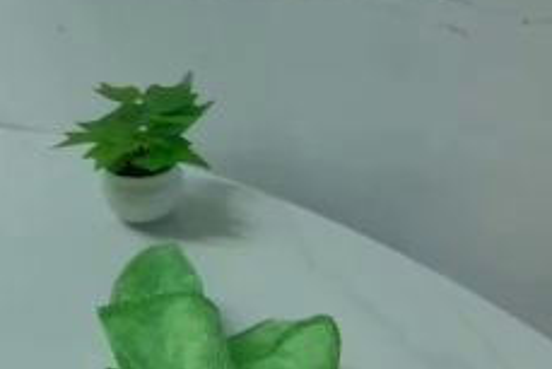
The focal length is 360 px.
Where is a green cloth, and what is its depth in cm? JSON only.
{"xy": [160, 319], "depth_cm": 12.5}
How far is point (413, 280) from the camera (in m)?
0.238
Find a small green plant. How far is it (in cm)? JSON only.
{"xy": [138, 141], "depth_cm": 23.4}
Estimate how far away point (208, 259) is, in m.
0.247
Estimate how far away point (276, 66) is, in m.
0.290
